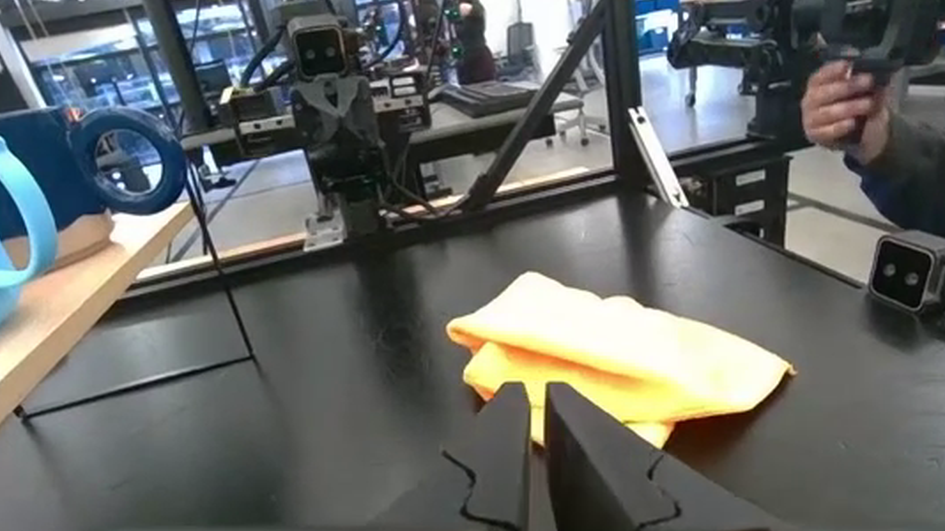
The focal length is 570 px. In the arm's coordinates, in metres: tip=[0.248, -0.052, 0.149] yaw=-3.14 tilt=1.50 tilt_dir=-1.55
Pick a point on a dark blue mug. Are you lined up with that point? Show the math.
Dark blue mug: pixel (52, 140)
Spot straight below the gripper: below the picture
Offset right in the picture: about -0.259 m
Offset up in the picture: about 0.250 m
Picture right, in the arm's axes = (cos(yaw), sin(yaw)) = (cos(-3.14), sin(-3.14)) = (-1.000, -0.002)
Picture up, in the arm's axes = (-sin(yaw), cos(yaw)) = (0.002, -1.000)
Move = offset right * picture right + offset up * picture up = -0.259 * (-1.000, -0.002) + 0.250 * (0.002, -1.000) = (0.260, -0.249) m
Target = tip + move = (0.248, -0.052) + (0.260, -0.249) = (0.508, -0.301) m
Length of the move = sqrt(0.260^2 + (-0.249)^2) = 0.360 m
Lined up (within 0.02 m)? 0.360 >= 0.02, so no
